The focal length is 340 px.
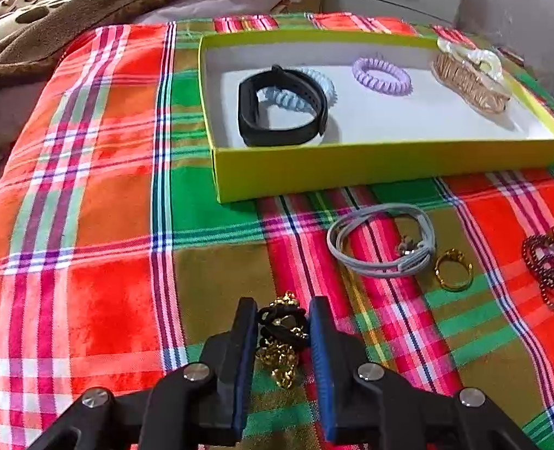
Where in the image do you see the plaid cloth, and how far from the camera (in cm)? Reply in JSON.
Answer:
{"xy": [79, 228], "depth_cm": 15.0}

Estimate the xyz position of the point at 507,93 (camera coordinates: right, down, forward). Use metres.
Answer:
(0.192, -0.110, 0.216)

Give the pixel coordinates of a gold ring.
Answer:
(452,271)

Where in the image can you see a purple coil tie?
[381, 76]

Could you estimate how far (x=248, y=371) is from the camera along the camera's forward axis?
8.5 centimetres

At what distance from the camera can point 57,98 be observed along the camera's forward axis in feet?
0.721

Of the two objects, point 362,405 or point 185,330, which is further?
point 185,330

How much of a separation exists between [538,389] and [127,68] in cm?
35.2

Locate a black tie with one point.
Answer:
(281, 335)

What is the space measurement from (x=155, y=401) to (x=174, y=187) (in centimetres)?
12.4

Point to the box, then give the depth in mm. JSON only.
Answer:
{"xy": [385, 165], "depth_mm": 168}

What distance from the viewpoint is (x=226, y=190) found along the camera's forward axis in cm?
16.1

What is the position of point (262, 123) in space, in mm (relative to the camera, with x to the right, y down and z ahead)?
(-9, -64, 206)

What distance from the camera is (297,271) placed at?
0.147m

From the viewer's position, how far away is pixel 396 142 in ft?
0.505

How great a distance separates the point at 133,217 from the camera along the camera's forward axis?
157 millimetres

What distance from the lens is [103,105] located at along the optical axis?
8.45 inches

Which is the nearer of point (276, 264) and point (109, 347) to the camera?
point (109, 347)

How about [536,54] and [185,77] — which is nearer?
[185,77]

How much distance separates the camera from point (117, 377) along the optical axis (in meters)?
0.111

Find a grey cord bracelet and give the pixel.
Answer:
(382,240)

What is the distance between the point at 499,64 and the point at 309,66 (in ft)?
0.578

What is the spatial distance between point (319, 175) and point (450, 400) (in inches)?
4.77
